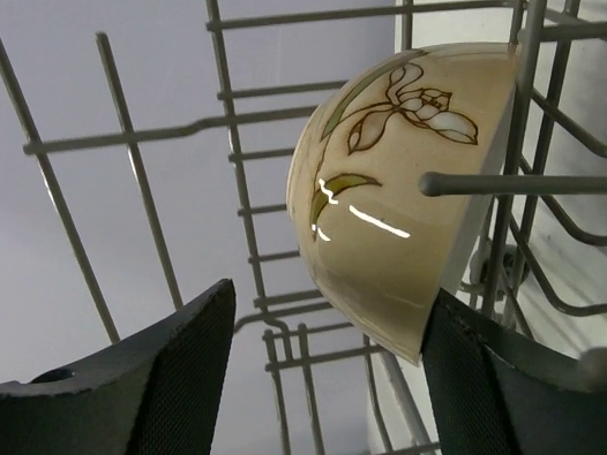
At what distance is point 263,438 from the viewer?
30.76 inches

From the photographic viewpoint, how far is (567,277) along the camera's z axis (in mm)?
222

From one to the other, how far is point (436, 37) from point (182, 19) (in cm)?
26.2

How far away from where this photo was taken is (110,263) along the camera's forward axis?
58.5 centimetres

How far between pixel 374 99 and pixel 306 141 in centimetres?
2.5

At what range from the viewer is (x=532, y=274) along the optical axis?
0.829ft

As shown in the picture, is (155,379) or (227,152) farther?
(227,152)

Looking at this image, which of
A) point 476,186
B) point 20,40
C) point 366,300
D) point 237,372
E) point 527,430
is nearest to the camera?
point 527,430

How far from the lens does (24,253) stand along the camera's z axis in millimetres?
565

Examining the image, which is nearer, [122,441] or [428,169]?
[122,441]

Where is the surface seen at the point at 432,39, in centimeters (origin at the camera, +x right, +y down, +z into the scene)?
(10.3, -15.1, 35.5)

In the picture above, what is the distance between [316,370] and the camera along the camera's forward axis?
71.7 cm

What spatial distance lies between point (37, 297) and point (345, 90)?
594 mm

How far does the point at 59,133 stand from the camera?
0.503 meters

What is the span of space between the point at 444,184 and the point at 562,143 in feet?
0.518

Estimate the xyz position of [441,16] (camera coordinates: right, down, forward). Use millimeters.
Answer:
(104, -159, 331)

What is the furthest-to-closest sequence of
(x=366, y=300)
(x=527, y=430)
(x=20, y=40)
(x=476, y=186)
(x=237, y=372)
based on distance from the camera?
(x=237, y=372) > (x=20, y=40) > (x=366, y=300) > (x=476, y=186) > (x=527, y=430)

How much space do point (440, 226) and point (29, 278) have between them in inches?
23.93

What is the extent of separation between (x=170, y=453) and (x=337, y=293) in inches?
2.21

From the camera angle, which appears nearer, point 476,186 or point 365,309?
point 476,186

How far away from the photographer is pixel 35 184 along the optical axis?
1.727 ft

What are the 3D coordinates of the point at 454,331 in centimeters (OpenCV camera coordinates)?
(3.5, 2.4, 10.3)

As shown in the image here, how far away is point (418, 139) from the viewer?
10.9cm
